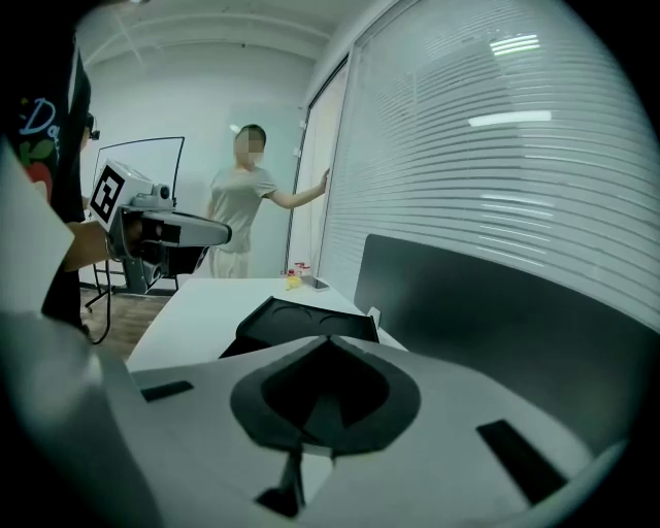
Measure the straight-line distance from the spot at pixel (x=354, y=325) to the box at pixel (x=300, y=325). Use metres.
Approx. 0.110 metres.
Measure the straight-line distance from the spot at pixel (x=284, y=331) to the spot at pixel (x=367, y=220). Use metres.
Approx. 0.426 metres.
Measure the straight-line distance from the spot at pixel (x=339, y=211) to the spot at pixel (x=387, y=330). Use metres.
Approx. 0.516 metres.
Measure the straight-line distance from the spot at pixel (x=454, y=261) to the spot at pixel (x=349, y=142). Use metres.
Approx. 0.681 metres.
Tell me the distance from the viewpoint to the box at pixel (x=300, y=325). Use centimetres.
Approx. 28.6 centimetres.
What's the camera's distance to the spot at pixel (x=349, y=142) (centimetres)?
Approx. 61.4 centimetres.
